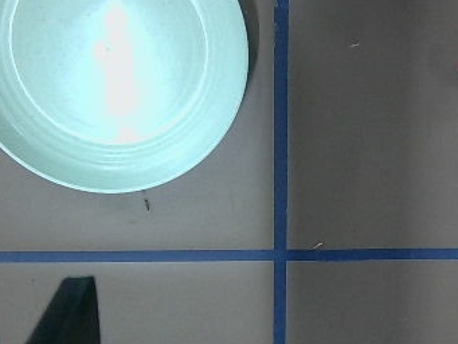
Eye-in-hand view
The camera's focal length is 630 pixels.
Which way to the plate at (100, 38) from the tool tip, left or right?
Hmm, left.
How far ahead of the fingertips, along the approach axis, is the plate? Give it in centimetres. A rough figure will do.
29 cm in the pointing direction.
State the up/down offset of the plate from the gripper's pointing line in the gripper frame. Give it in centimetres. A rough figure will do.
It's 5 cm up.
